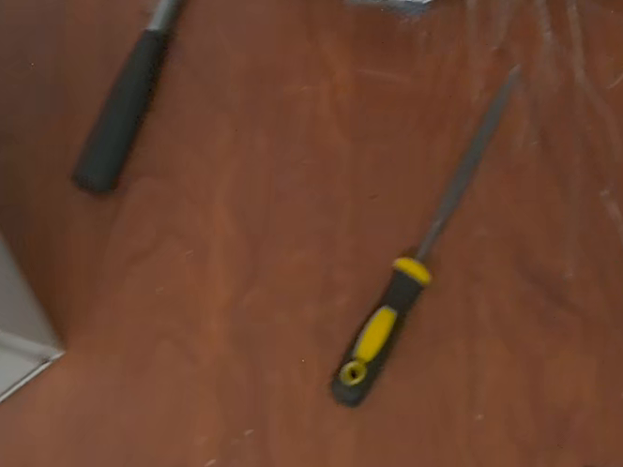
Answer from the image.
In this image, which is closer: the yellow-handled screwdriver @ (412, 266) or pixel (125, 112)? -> Closer: the yellow-handled screwdriver @ (412, 266)
